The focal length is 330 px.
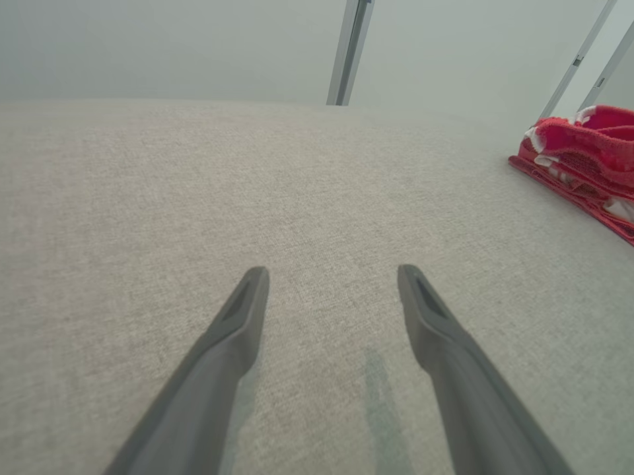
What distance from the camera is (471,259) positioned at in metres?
0.190

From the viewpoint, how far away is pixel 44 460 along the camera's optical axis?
0.086 meters

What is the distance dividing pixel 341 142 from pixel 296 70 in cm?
43.9

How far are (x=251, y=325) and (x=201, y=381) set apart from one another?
1.8cm

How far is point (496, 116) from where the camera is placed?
1.022 meters

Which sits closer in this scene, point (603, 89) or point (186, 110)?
point (186, 110)

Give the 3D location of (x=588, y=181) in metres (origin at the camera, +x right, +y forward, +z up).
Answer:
(0.253, 0.284, 0.053)

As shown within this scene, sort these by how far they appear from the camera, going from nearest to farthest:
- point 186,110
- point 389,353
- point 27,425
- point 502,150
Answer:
point 27,425 < point 389,353 < point 186,110 < point 502,150

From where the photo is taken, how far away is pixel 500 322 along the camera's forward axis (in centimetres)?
15.8

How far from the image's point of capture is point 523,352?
14.9 cm

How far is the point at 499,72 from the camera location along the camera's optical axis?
90.2 cm

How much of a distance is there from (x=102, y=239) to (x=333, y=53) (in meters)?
0.644

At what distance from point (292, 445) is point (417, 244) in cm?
12.4

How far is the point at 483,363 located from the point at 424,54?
2.817 feet

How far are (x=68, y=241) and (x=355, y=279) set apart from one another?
0.124 meters

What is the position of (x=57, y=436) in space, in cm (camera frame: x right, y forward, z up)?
(-7.0, 9.0, -5.4)

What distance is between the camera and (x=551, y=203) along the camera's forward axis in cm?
28.3

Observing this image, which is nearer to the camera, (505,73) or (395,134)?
(395,134)

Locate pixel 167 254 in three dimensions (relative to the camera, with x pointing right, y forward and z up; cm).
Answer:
(-6.4, 14.4, -0.7)

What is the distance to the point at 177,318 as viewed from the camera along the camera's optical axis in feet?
0.402

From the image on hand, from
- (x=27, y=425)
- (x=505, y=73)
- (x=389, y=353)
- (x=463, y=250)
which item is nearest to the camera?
(x=27, y=425)

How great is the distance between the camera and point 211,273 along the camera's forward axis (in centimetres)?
14.1

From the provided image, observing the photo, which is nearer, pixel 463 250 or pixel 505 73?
pixel 463 250
